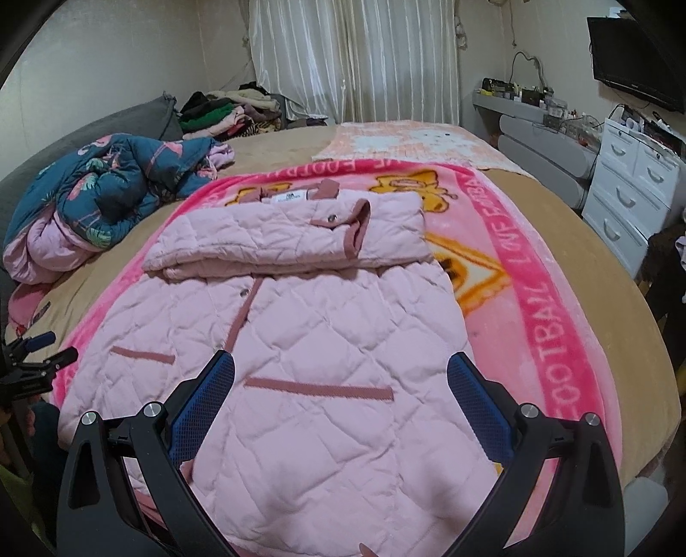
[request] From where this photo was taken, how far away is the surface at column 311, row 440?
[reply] That's 186 millimeters.
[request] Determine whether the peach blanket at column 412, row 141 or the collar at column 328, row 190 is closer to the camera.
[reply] Should be the collar.
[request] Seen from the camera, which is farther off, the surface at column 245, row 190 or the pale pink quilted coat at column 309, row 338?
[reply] My answer is the surface at column 245, row 190.
